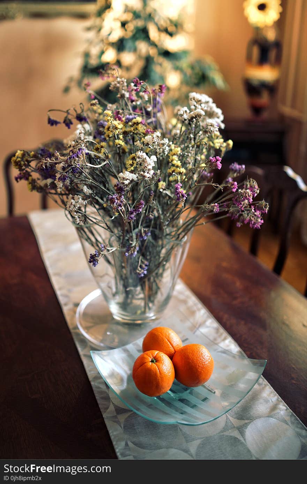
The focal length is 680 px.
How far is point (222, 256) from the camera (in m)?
1.692
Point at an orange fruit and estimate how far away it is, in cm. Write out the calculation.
Location: (153, 373)
Edge pixels: (151, 350), (155, 396)
Size in the image = sqrt((155 - 151)^2 + (396 - 350)^2) = 46 px
Physical size ≈ 7.7 cm
Distance from the camera = focal length * physical size / size in the image = 680 * 7.7 / 46 = 113.8 cm
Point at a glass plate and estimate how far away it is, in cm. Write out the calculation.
Location: (179, 395)
Edge pixels: (100, 375), (254, 383)
Size in the image = sqrt((254 - 100)^2 + (383 - 375)^2) = 154 px
Physical size ≈ 26.8 cm
Distance from the camera = focal length * physical size / size in the image = 680 * 26.8 / 154 = 118.3 cm
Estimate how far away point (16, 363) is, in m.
1.283
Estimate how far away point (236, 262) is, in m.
1.652
